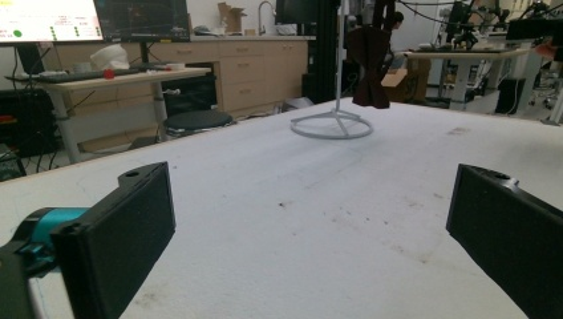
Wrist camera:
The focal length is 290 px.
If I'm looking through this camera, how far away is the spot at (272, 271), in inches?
around 7.3 in
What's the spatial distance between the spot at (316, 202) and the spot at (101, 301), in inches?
around 8.5 in
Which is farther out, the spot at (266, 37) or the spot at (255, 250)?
the spot at (266, 37)
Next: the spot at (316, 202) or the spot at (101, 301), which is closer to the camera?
the spot at (101, 301)
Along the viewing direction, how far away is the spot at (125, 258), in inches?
around 2.7 in
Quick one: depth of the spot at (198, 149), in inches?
around 15.7 in
